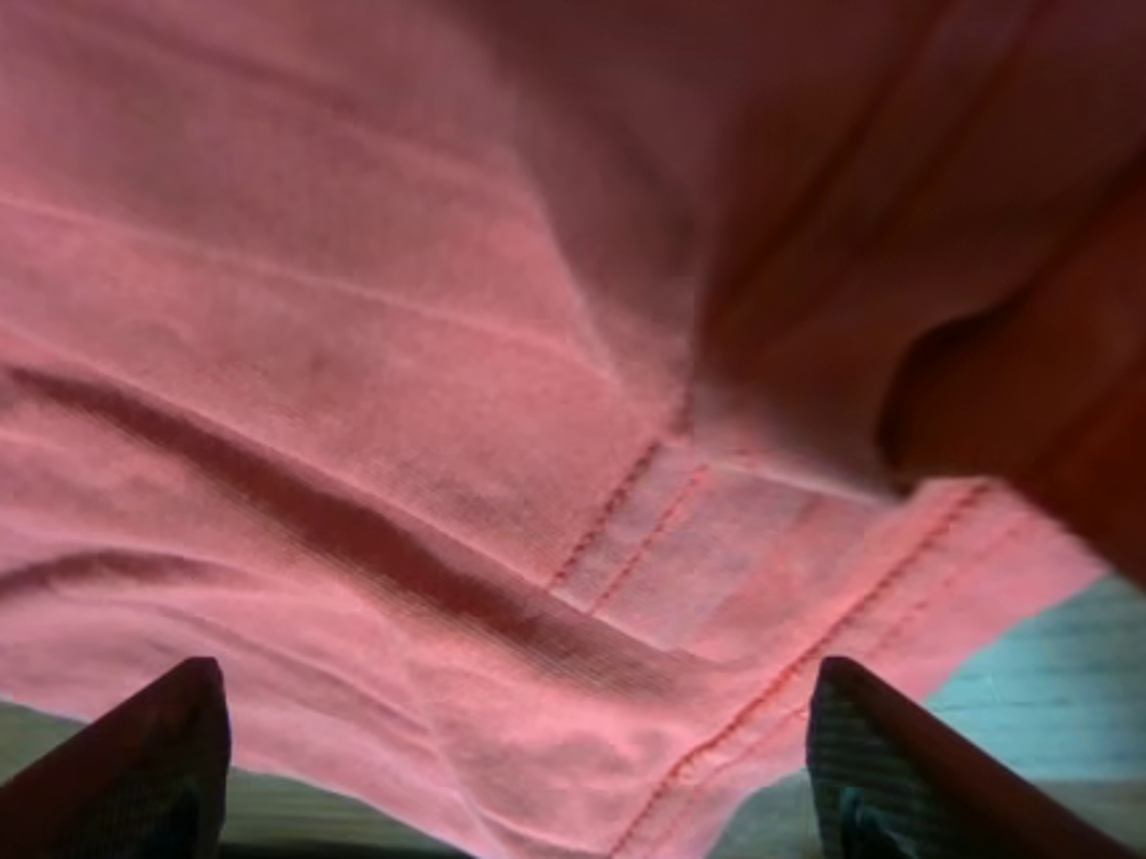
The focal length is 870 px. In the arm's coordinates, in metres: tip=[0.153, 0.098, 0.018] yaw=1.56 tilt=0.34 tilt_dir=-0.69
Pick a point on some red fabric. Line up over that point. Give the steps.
Red fabric: at (378, 317)
Where the gripper would land: (566, 521)
Gap right in the image ≈ -0.024 m
Gap up in the image ≈ 0.028 m
Image right, in the arm's axes = (cos(yaw), sin(yaw)) = (cos(1.56), sin(1.56)) = (0.011, 1.000)
Image up, in the arm's axes = (-sin(yaw), cos(yaw)) = (-1.000, 0.011)
Move = gap right · image right + gap up · image up = -0.024 · (0.011, 1.000) + 0.028 · (-1.000, 0.011) = (-0.028, -0.024) m
Goal = tip + move = (0.153, 0.098) + (-0.028, -0.024) = (0.125, 0.074) m
Length of the move = √((-0.028)² + (-0.024)²) = 0.037 m
Lined up already (within 0.02 m)? 0.037 ≥ 0.02, so no
